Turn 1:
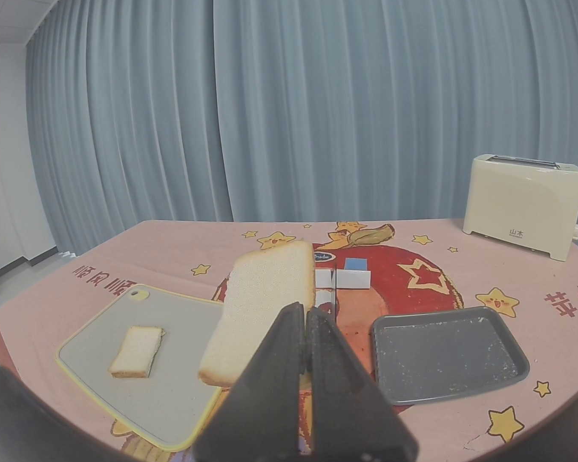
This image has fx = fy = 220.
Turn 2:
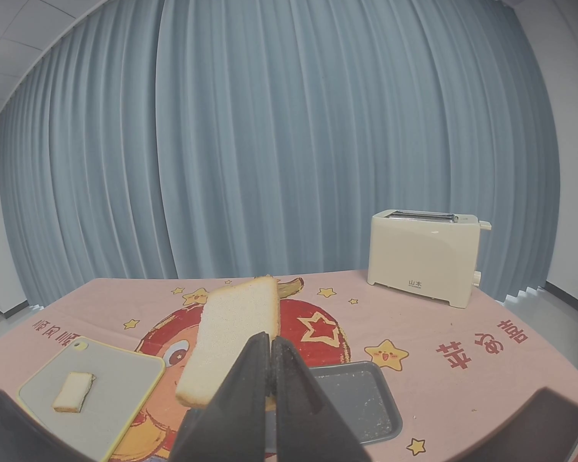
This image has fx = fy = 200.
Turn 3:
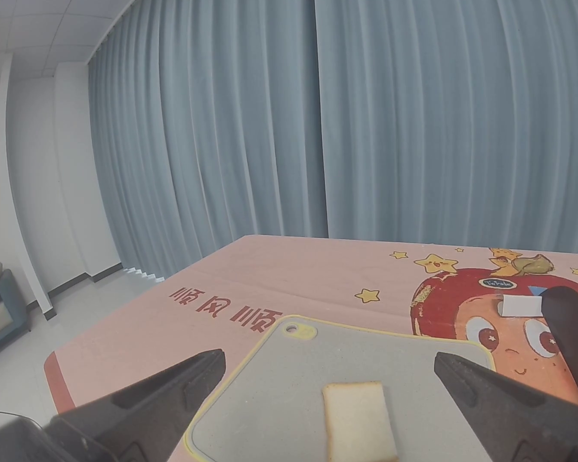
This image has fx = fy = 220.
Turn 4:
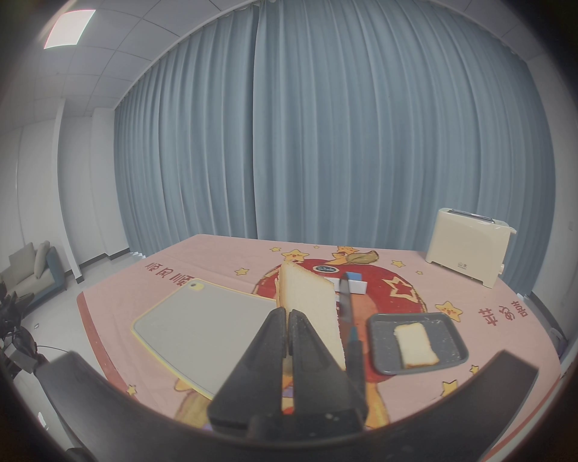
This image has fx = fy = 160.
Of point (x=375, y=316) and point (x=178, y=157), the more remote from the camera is point (x=178, y=157).
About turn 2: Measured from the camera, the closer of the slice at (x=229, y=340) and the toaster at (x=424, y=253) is the slice.
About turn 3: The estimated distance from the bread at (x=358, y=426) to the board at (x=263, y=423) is 3 inches.
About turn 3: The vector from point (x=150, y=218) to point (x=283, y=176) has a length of 59 inches.
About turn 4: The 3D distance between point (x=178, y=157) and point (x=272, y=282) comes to 63 inches.
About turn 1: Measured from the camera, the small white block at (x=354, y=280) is 12 inches away.
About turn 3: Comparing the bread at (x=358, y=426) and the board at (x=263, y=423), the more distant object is the board.
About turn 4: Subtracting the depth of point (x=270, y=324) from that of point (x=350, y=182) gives 32 inches.
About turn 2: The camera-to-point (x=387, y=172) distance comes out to 37 inches.
